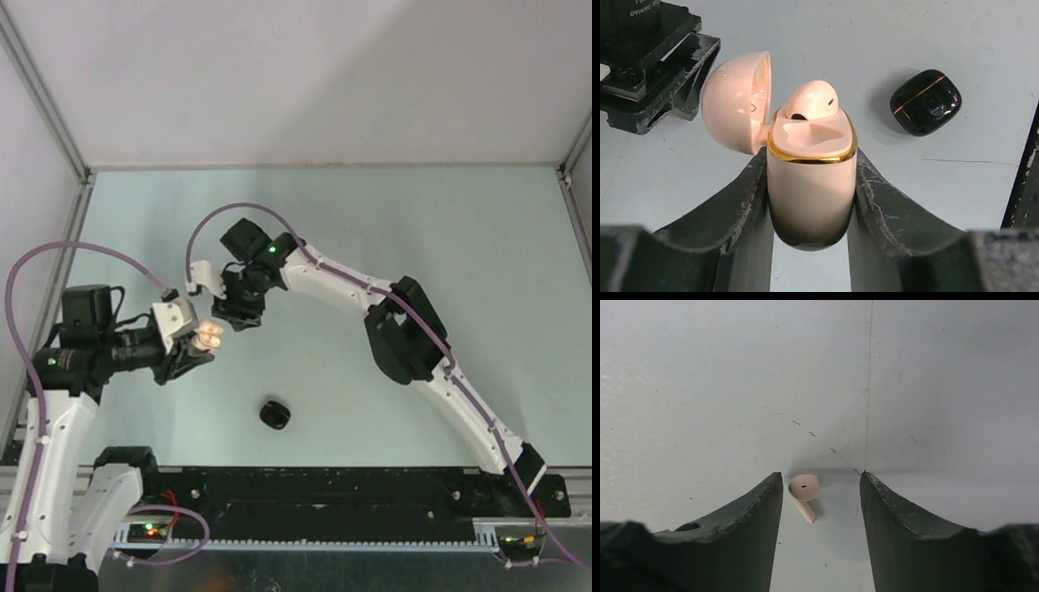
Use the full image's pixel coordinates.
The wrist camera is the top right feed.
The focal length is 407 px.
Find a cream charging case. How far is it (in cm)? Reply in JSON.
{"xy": [812, 204], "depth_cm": 9.4}
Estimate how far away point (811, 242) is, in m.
0.099
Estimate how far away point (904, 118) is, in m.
0.316
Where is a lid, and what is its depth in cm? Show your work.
Position in the image: (735, 101)
Endpoints: (735, 58), (735, 150)
Size in pixels = 150 - 58 = 92 px
Physical size ≈ 2.2 cm
Distance from the camera = focal length · physical size / size in pixels = 407 · 2.2 / 92 = 9.7 cm
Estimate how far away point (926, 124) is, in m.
0.312
